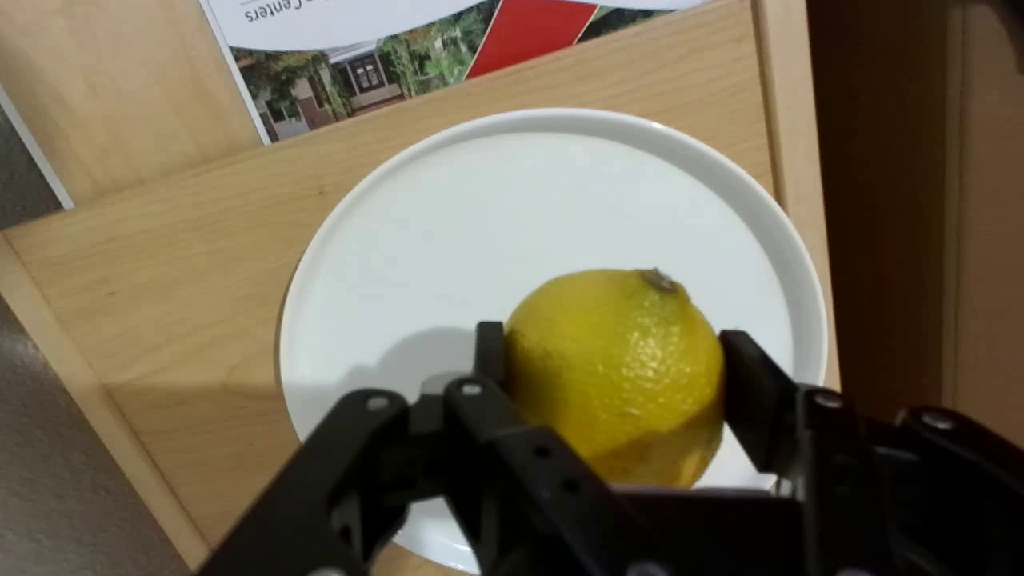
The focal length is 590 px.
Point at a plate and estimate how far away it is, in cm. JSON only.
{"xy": [534, 194], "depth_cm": 27.2}
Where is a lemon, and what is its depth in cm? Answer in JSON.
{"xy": [613, 353], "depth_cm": 13.8}
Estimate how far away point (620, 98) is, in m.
0.258
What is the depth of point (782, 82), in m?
0.242
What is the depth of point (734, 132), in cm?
25.6
